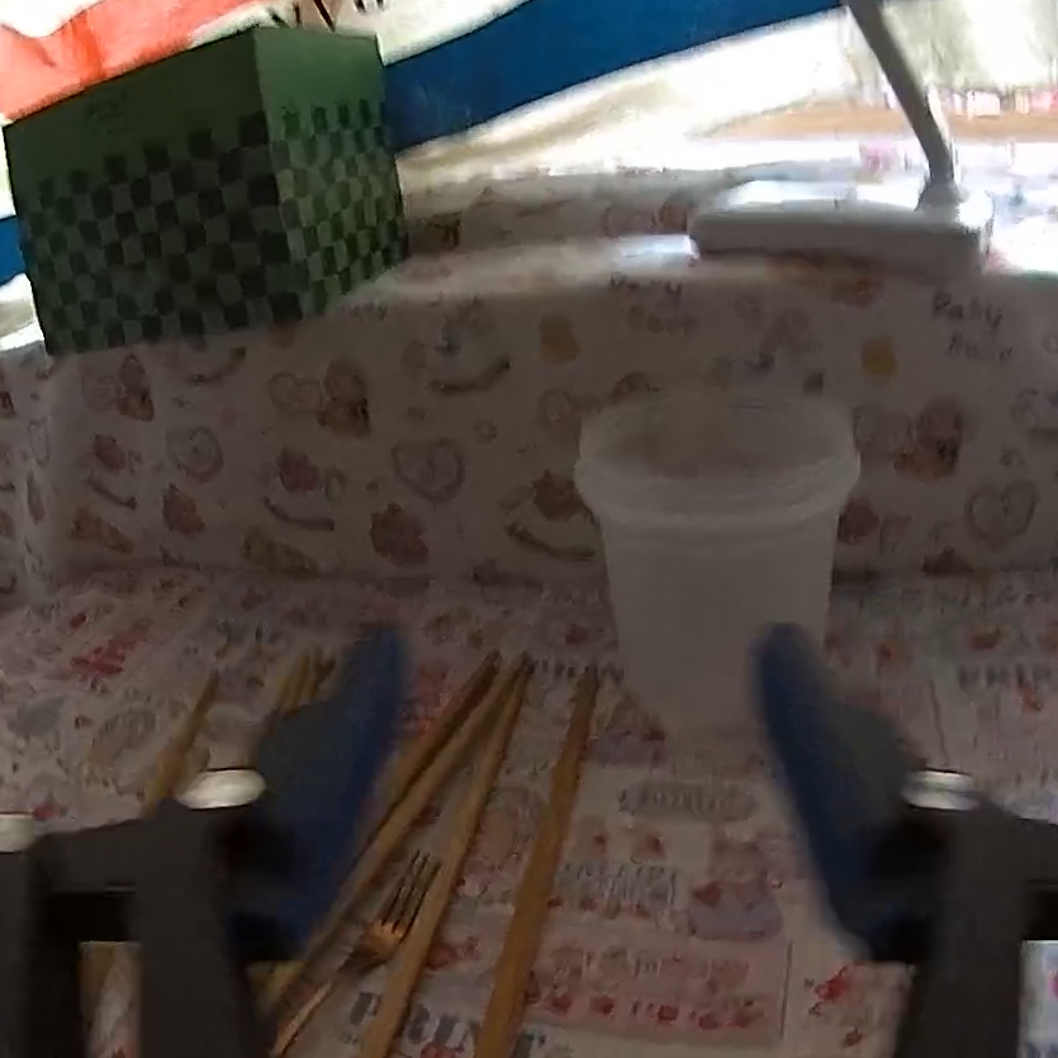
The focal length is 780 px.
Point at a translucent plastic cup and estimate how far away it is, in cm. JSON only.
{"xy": [719, 499], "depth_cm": 22.2}
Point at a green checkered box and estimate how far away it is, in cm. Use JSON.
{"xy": [218, 185], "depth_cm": 29.0}
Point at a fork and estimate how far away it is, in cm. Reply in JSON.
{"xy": [394, 916], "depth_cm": 19.1}
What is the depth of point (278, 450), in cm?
36.2
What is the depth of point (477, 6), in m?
0.381
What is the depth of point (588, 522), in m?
0.349
